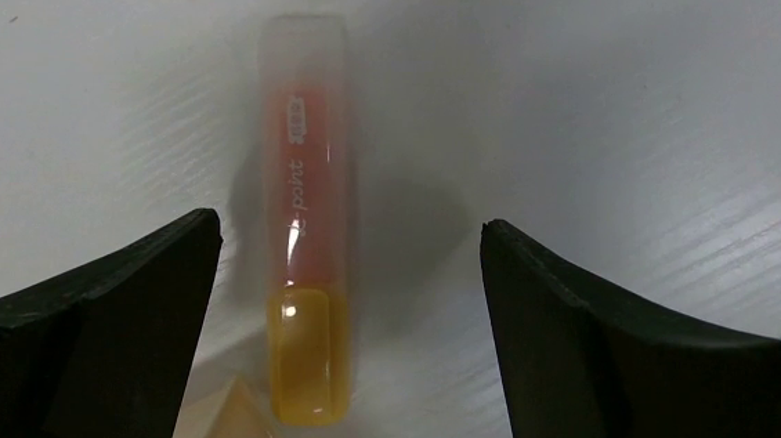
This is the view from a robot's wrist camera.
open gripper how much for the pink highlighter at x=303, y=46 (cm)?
2.3 centimetres.
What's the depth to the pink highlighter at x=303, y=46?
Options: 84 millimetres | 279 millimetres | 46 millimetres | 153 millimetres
153 millimetres
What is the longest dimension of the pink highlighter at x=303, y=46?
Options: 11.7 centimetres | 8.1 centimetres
11.7 centimetres
